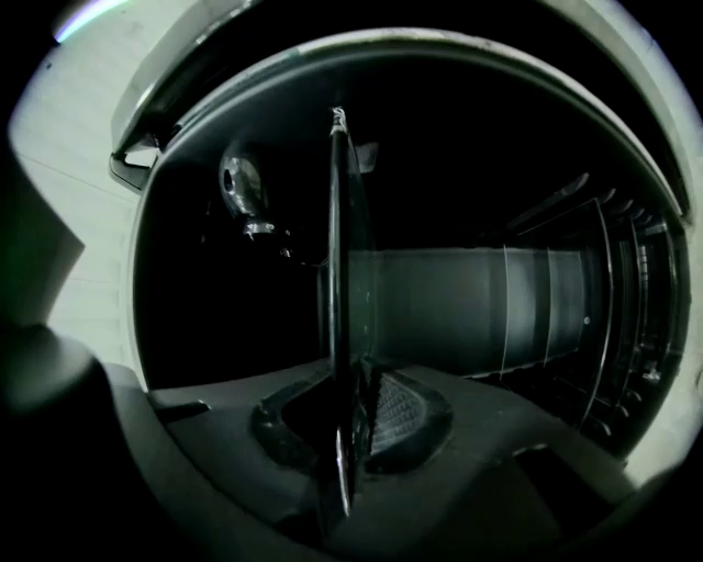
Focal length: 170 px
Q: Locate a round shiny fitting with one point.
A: <243, 186>
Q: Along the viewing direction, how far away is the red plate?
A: This photo doesn't show any red plate.
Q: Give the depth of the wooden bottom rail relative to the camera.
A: I can't tell, because I don't see any wooden bottom rail.
